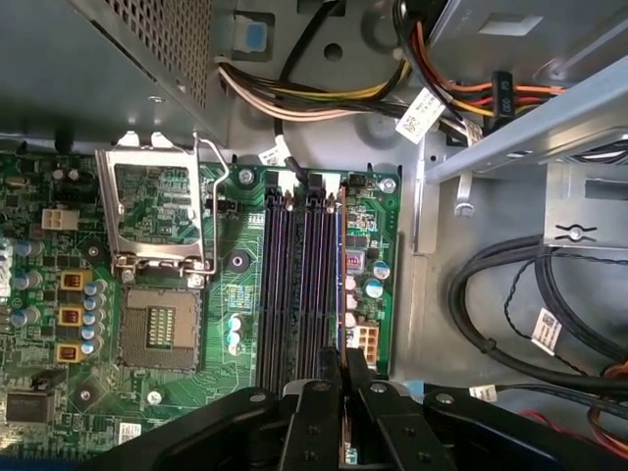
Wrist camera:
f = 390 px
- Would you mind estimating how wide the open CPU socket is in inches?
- 1.6 inches.
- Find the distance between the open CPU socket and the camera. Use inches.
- 7.8 inches.
